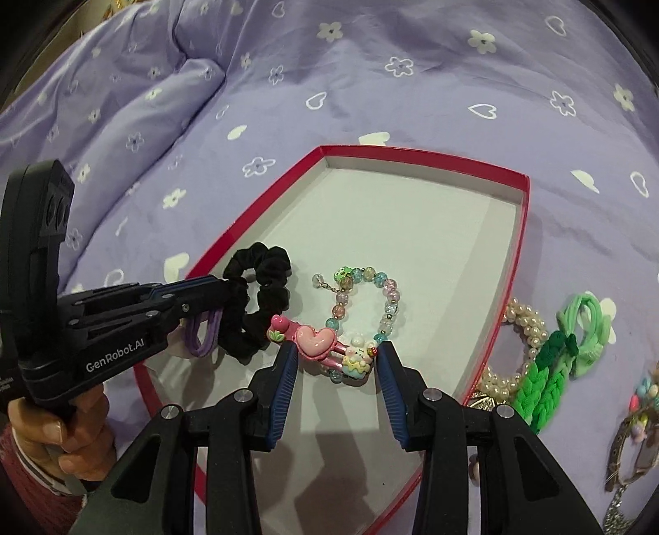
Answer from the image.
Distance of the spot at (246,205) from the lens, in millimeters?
244 millimeters

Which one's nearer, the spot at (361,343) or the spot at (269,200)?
the spot at (361,343)

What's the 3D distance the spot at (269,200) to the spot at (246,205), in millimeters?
34 millimeters

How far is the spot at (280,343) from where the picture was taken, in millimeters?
140 millimeters

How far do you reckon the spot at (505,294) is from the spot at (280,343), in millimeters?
123 millimeters

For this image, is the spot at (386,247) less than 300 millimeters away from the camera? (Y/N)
Y

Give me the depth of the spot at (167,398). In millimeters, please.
154 millimeters

